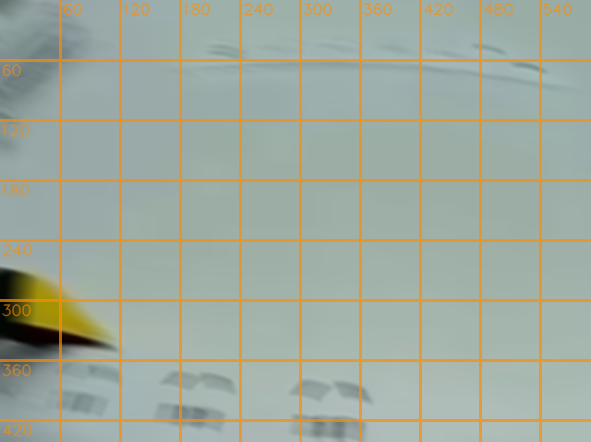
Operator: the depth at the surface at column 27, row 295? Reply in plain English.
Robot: The surface at column 27, row 295 lies at roughly 6.1 inches from the camera.
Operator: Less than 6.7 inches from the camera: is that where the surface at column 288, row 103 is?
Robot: no
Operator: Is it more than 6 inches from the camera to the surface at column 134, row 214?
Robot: yes
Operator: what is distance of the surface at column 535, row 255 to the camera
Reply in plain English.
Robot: From where the picture was taken, the surface at column 535, row 255 is about 7.9 inches away.
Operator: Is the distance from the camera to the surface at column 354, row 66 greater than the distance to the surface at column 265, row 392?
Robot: yes
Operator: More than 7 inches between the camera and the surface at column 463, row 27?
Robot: yes
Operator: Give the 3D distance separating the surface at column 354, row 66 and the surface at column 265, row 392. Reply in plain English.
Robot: A string stretched from the surface at column 354, row 66 to the surface at column 265, row 392 would measure 9.9 inches.
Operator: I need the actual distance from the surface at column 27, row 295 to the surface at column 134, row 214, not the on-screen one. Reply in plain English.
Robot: A string stretched from the surface at column 27, row 295 to the surface at column 134, row 214 would measure 3.7 inches.
